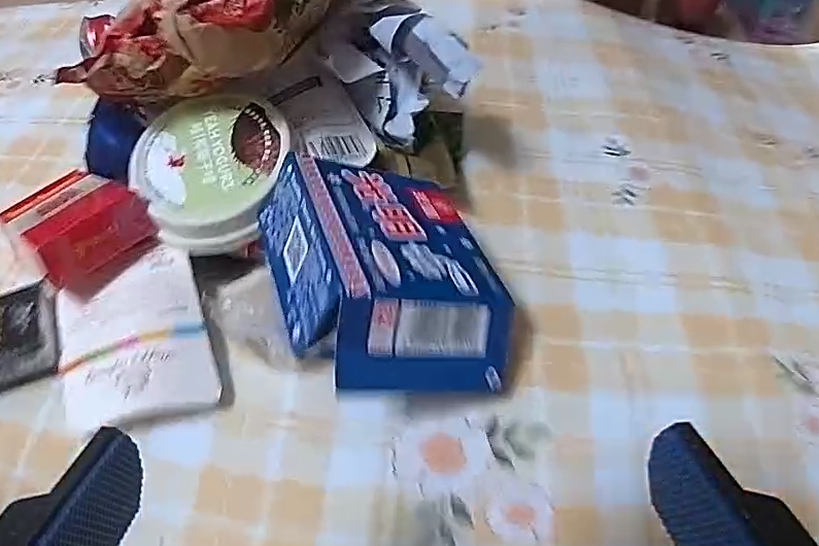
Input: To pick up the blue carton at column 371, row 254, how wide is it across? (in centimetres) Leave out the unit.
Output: 9.3
